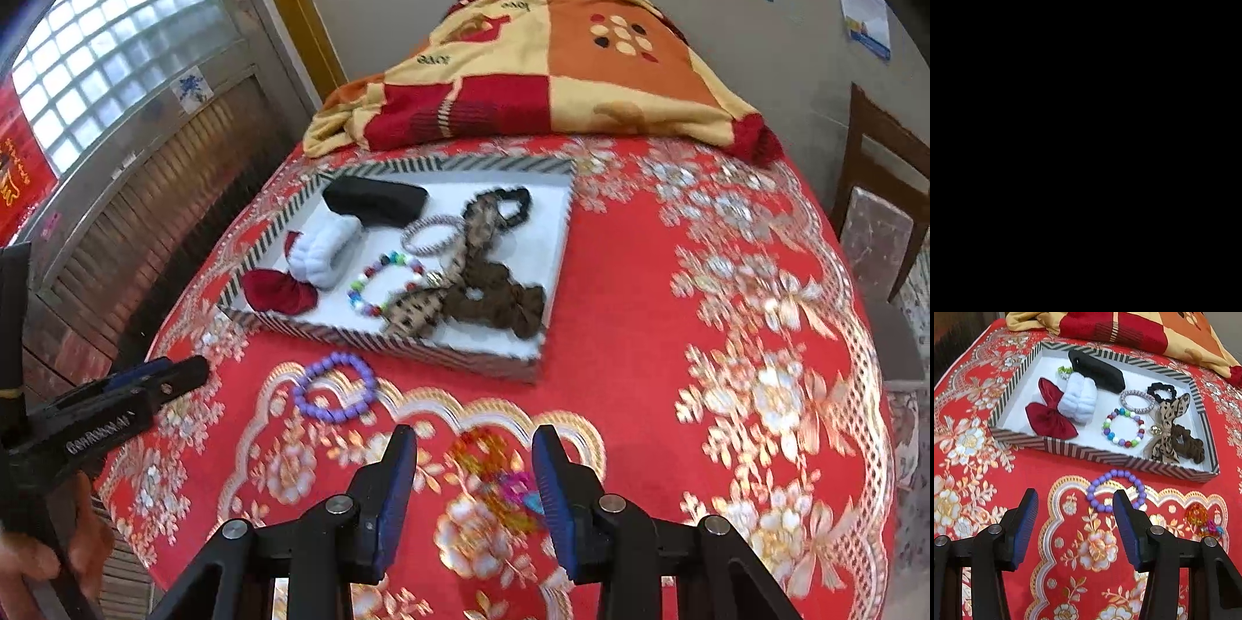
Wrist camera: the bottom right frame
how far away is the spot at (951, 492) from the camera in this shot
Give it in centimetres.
~20.1 centimetres
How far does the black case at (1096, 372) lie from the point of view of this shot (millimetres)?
~282 millimetres
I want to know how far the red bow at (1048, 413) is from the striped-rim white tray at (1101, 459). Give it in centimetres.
~9.3 centimetres
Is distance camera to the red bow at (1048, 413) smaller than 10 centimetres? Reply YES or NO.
NO
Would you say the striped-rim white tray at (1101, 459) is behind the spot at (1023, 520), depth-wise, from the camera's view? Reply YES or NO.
YES
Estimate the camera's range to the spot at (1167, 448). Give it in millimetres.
~223 millimetres
